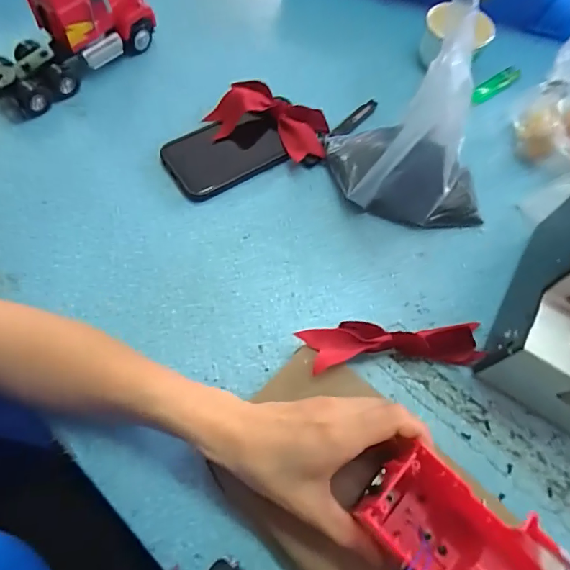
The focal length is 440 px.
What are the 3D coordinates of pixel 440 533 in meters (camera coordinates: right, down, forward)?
(0.099, 0.158, 0.292)

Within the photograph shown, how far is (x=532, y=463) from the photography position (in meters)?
0.362

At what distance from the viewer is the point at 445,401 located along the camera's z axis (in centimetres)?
37.7

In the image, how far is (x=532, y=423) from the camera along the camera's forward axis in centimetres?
37.4

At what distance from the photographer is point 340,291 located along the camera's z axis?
1.347ft

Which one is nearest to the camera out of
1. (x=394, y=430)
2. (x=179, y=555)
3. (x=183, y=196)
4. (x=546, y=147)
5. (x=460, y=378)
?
(x=394, y=430)

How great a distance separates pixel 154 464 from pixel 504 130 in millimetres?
513

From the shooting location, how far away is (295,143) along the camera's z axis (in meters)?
0.451

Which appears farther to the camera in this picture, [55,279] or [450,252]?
[450,252]

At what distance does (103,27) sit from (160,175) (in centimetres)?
17.8

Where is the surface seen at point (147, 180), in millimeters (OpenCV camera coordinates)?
(-142, -109, 443)

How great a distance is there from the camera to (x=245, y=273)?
408 millimetres

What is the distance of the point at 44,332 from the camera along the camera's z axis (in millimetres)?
315

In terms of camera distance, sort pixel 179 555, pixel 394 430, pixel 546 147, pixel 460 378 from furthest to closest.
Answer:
pixel 546 147
pixel 460 378
pixel 179 555
pixel 394 430

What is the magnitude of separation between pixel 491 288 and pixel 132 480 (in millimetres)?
353

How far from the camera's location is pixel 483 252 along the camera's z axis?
0.444 metres

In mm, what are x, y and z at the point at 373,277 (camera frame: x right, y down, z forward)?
(85, -8, 419)

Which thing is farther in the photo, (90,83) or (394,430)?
(90,83)

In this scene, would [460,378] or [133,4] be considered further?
[133,4]

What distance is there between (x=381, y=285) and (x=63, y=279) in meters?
0.291

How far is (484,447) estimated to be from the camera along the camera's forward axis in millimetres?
364

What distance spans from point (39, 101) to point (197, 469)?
1.296 feet

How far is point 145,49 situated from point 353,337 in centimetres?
41.9
